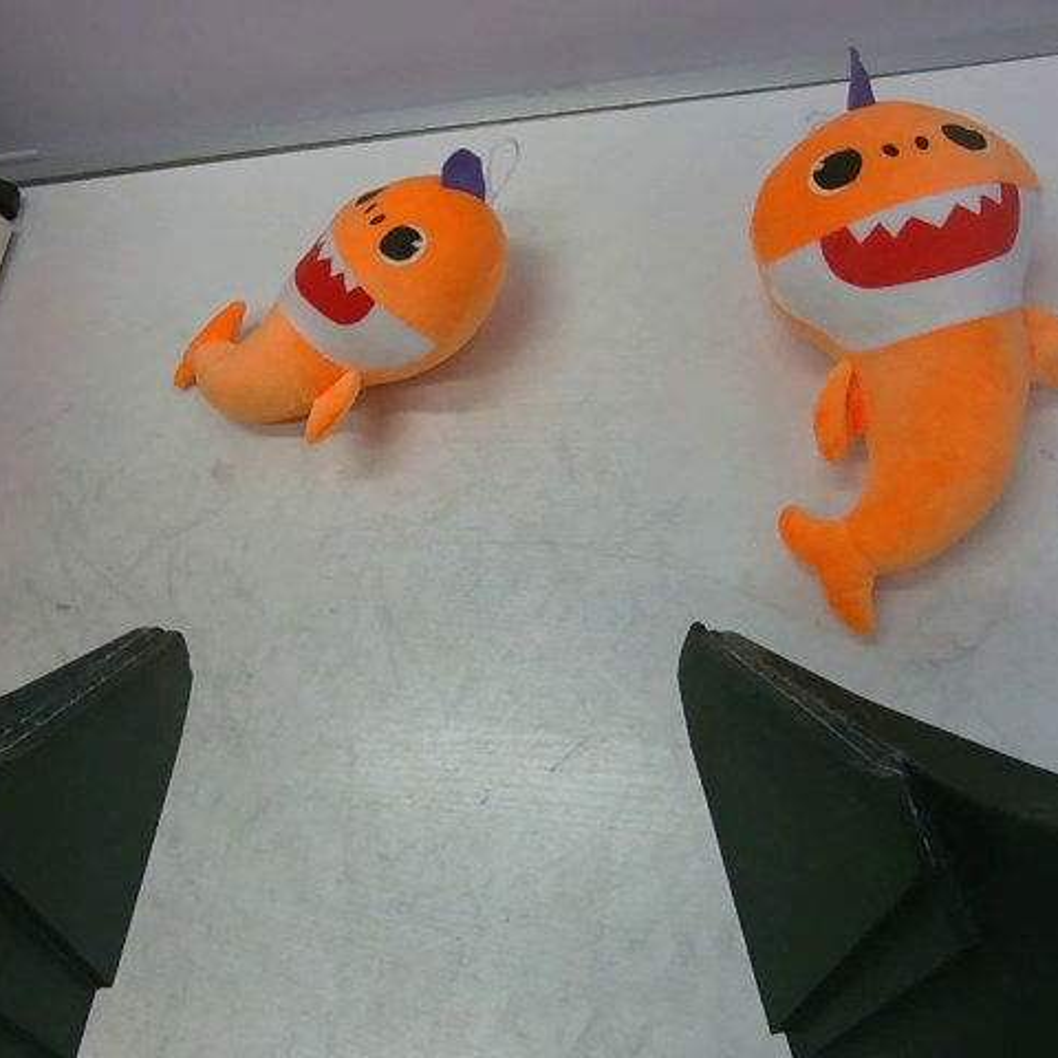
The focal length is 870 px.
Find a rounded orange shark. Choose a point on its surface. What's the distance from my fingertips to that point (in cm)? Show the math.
Where the fingertips would meet: at (416, 635), depth: about 14.9 cm
Rounded orange shark: at (397, 285), depth: about 43.5 cm
Forward = object depth - fingertip depth = 43.5 - 14.9 = 28.6 cm
Right of the fingertips: about -1.5 cm
Down from the fingertips: about -13.9 cm
Straight-line distance = sqrt(forward^2 + right^2 + down^2) = sqrt(28.6^2 + (-1.5)^2 + (-13.9)^2) = 31.8 cm
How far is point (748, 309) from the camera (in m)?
0.46
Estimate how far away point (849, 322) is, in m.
0.38
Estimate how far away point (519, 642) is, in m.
0.43
